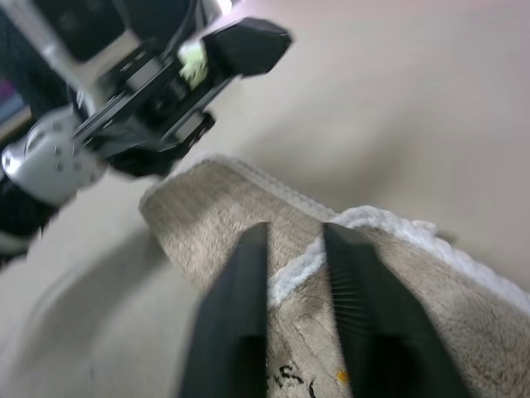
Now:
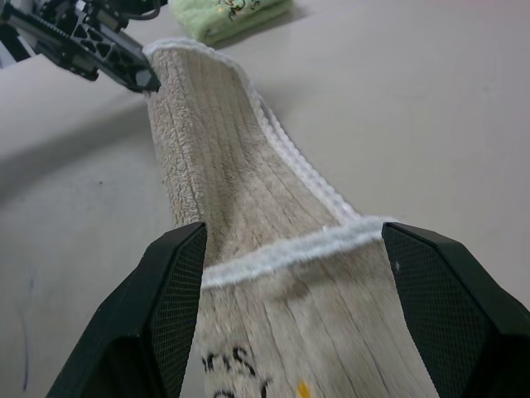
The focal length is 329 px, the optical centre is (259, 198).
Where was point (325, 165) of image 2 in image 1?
[308, 183]
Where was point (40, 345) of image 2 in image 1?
out of view
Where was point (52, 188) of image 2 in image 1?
[81, 282]
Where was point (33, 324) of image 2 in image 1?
out of view
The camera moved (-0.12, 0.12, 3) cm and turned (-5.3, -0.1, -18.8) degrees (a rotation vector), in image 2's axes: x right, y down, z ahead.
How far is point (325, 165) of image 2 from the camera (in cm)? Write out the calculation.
Same point in image 1: (308, 183)
Lens distortion: small
Corrected for the turn = (308, 183) rotated by (5.3, 0.1, 18.8) degrees = (316, 170)
Parallax in x = 316 - 325 = -9 px, too small to triangulate
Estimated depth ≈ 24.4 cm
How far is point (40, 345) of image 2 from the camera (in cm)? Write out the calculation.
Same point in image 1: out of view, so can't triangulate
Estimated depth ≈ 19.0 cm
